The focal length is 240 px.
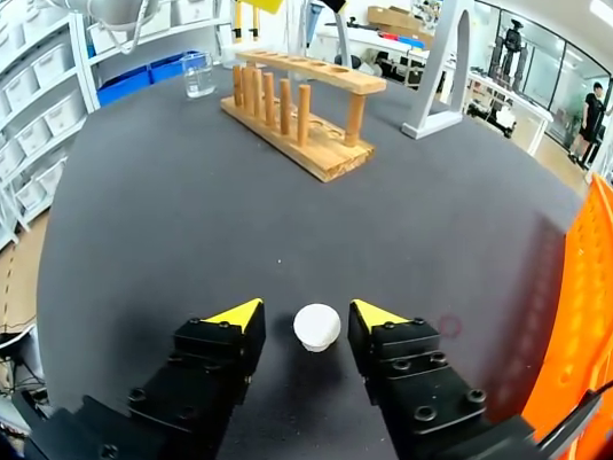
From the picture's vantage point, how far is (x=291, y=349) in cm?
12.1

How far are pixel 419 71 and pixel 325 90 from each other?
3.21m

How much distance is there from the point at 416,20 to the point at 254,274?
14.222ft

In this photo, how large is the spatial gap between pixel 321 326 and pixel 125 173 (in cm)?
27.4

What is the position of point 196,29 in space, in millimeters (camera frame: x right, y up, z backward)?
(-1017, 1798, -1454)

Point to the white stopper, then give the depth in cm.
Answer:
(316, 326), 10.6 cm

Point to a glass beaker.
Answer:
(198, 73)

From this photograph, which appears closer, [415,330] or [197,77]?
[415,330]

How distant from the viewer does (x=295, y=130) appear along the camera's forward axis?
0.24 m

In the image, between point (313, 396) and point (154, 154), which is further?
point (154, 154)

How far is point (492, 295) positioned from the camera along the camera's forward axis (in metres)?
0.13

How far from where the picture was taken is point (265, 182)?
209mm

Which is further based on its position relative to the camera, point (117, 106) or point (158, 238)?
point (117, 106)

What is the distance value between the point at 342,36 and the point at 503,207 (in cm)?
46.6

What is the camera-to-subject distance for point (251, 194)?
0.20 meters

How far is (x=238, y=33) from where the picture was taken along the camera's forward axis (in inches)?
50.01

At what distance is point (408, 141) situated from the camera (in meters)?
0.27

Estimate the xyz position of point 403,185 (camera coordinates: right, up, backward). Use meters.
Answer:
(0.091, 0.041, -0.211)

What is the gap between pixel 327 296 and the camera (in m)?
0.14
